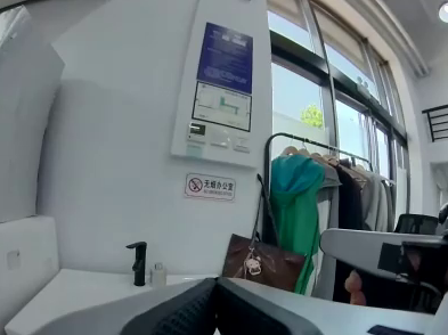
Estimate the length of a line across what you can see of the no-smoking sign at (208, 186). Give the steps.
Real span ≈ 24.6 cm
Endpoints: (185, 184), (235, 190)
Span in the image = √((235 − 185)² + (190 − 184)²) = 50 px
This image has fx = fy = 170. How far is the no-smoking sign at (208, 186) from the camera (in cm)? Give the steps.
Distance from the camera = focal length × real span ÷ span in the image = 170 × 24.6 ÷ 50 = 83.6 cm
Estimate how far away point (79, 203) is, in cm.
63.1
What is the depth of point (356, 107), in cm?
180.1
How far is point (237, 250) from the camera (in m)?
0.794
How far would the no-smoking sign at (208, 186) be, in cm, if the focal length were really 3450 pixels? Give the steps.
Distance from the camera = focal length × real span ÷ span in the image = 3450 × 24.6 ÷ 50 = 1697.4 cm
